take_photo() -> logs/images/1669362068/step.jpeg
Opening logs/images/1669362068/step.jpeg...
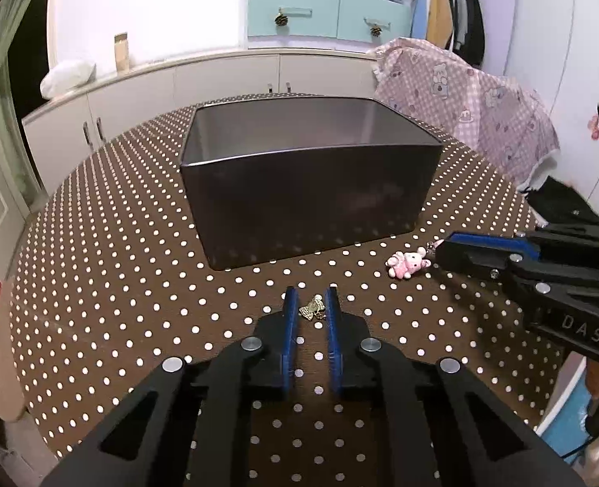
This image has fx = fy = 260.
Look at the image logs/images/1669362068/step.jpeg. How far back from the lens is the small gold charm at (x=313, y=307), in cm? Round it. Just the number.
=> 13
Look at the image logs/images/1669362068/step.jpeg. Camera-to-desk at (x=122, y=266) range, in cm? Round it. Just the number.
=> 14
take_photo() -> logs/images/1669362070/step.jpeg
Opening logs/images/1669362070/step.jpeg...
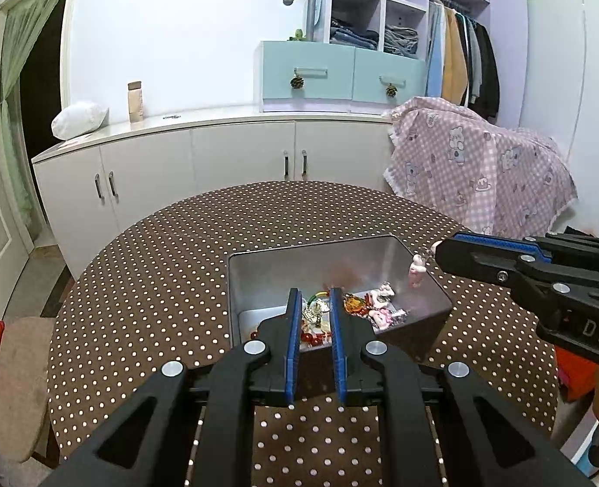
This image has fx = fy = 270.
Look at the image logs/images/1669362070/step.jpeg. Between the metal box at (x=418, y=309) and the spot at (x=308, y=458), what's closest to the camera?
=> spot at (x=308, y=458)
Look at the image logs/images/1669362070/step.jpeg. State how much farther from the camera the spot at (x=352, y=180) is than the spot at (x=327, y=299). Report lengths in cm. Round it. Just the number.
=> 84
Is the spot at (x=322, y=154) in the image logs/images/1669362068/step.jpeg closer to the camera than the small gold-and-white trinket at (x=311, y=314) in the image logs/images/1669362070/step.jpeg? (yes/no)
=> yes
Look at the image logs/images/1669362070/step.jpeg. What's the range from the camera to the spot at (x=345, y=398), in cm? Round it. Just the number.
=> 7
